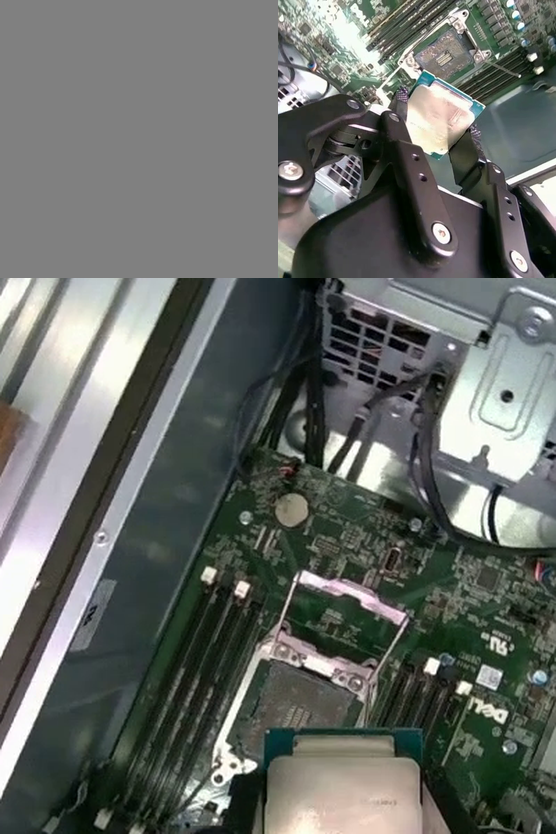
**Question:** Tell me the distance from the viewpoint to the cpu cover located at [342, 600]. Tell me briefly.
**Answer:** Around 32.3 centimeters.

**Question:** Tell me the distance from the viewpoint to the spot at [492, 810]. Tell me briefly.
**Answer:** Around 28.9 centimeters.

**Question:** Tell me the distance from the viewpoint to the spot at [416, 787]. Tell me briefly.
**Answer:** Around 14.6 centimeters.

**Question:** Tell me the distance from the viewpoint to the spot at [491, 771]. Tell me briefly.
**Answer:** Around 30.7 centimeters.

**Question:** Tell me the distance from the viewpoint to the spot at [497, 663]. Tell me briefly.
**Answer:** Around 31.4 centimeters.

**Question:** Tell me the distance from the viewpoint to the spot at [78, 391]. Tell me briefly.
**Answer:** Around 36.9 centimeters.

